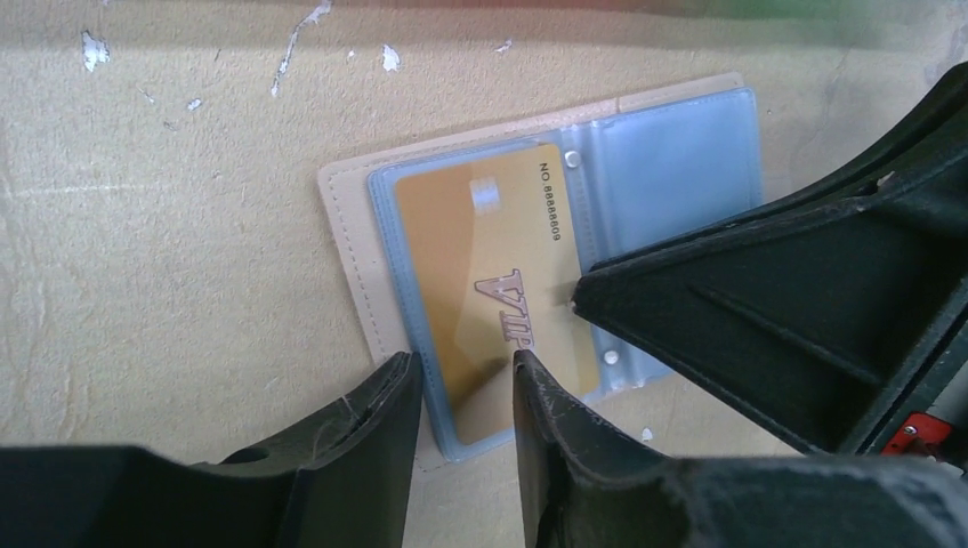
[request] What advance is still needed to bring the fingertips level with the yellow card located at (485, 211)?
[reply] 1.6 in
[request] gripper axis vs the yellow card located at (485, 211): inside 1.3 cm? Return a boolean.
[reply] false
